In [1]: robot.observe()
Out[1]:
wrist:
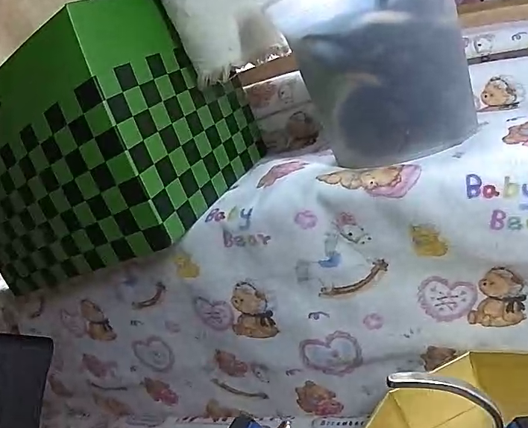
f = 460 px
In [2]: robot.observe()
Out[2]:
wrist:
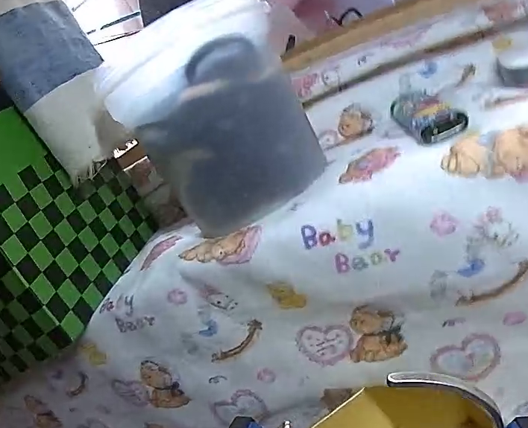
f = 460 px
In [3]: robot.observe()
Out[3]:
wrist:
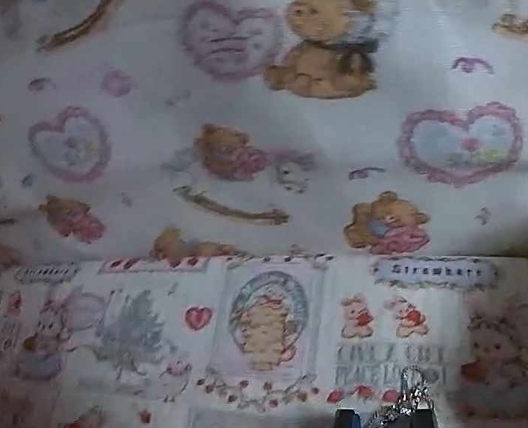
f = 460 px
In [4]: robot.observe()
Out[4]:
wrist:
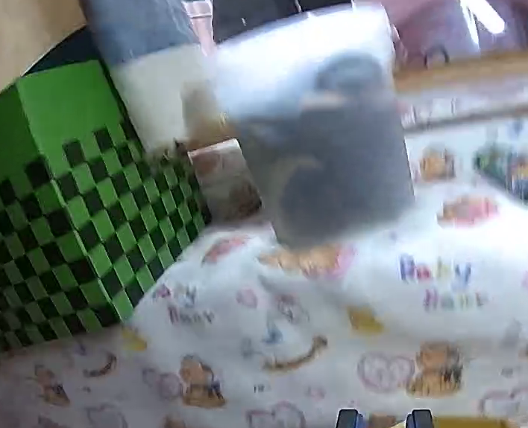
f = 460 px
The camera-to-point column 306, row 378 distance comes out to 0.222 metres.
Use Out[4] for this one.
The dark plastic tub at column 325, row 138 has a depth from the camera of 0.196 metres.
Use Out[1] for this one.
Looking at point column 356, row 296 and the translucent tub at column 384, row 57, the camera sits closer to the translucent tub at column 384, row 57.
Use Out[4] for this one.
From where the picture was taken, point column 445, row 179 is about 0.248 metres away.
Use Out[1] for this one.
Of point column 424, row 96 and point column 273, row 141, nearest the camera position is point column 424, row 96.
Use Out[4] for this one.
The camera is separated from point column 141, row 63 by 0.232 metres.
